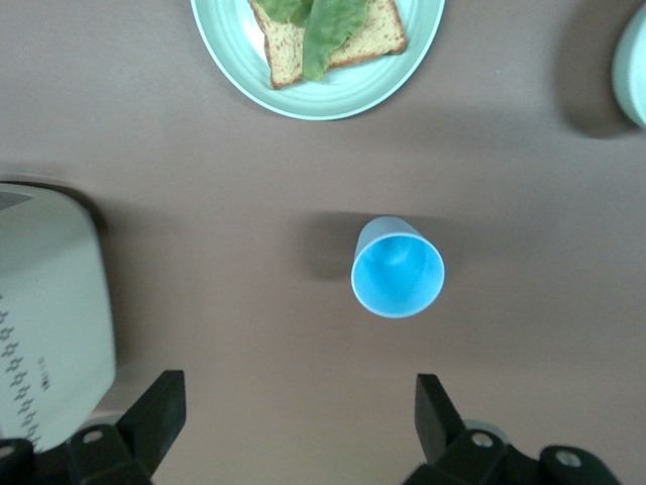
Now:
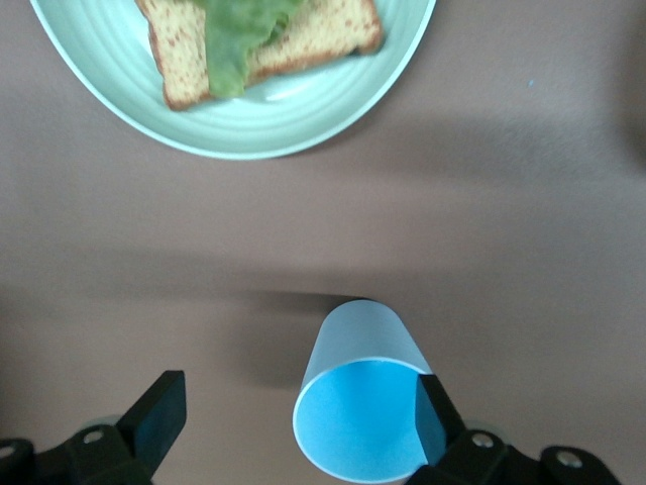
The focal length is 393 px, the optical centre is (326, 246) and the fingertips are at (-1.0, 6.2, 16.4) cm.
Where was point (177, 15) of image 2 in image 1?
[282, 31]
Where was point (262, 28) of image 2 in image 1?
[337, 41]
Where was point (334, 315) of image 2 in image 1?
[369, 224]
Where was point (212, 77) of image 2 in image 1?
[305, 69]
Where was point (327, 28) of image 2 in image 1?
[373, 39]
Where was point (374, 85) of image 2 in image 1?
[400, 74]
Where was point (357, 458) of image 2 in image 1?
[388, 301]
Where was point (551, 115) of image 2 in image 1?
[510, 93]
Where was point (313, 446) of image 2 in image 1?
[362, 292]
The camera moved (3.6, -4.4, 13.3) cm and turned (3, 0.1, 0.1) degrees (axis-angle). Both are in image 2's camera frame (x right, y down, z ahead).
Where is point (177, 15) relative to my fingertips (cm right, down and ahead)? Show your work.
In image 1: (282, 31)
Lens distortion: small
Corrected for the turn = (282, 31) rotated by (-3, -0.1, -0.1) degrees = (282, 57)
Shift in x = 282 - 177 = 105 px
Pixels from centre = 282 - 326 = -44 px
Depth = (focal length * move right - pixels from centre * move ahead) / shift = (393 * 3.6 - (-44) * 13.3) / 105 = (1414.8 - (-585.2)) / 105 = 2000 / 105 = 19.0 cm
Right of the camera ~ -7.3 cm
Down from the camera ~ -11.3 cm
Offset = (right, down, depth) - fingertips = (-7.3, -11.3, 19.0) - (-1.0, 6.2, 16.4) = (-6.3, -17.5, 2.6) cm
Would the fingertips close on that exact spot? no
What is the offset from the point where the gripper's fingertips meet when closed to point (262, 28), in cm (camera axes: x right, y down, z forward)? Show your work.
In image 1: (337, 41)
Lens distortion: small
Corrected for the turn = (337, 41) rotated by (-3, -0.1, -0.1) degrees = (336, 66)
Shift in x = 336 - 262 = 74 px
Pixels from centre = 336 - 326 = 10 px
Depth = (focal length * move right - pixels from centre * move ahead) / shift = (393 * 3.6 - 10 * 13.3) / 74 = (1414.8 - 133) / 74 = 1281.8 / 74 = 17.3 cm
Right of the camera = (x - centre x) * depth / focal length = (262 - 326) * 17.3 / 393 = -2.8 cm
Down from the camera = (y - centre y) * depth / focal length = (28 - 246) * 17.3 / 393 = -9.6 cm
Offset = (right, down, depth) - fingertips = (-2.8, -9.6, 17.3) - (-1.0, 6.2, 16.4) = (-1.8, -15.8, 0.9) cm
Would the fingertips close on that exact spot? no
